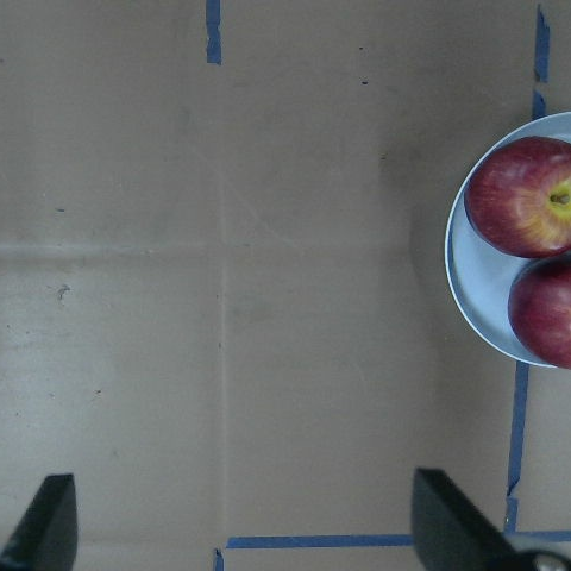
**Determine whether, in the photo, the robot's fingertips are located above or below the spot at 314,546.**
above

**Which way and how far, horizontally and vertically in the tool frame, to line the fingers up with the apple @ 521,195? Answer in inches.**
right by 7 inches; up by 4 inches

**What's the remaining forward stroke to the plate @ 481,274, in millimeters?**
~250 millimeters

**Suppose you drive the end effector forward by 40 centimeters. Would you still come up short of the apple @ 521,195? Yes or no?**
no

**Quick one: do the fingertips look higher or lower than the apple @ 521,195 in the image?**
lower

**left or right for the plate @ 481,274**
right

